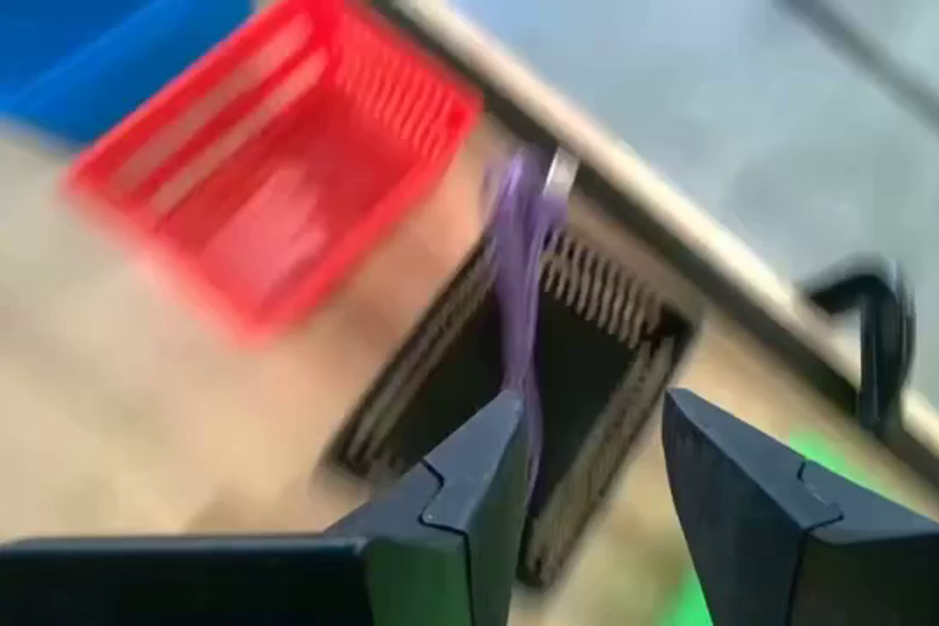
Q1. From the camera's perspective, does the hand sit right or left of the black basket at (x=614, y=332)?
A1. left

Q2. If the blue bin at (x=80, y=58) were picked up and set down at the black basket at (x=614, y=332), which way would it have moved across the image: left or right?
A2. right

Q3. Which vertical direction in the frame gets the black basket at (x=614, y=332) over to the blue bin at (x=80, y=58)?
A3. up

